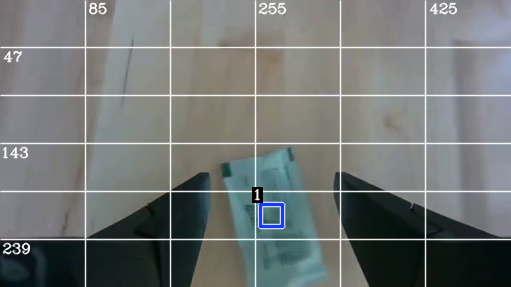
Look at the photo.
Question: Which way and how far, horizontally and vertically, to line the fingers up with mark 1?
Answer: 0.2 centimetres to the left / 1.7 centimetres down

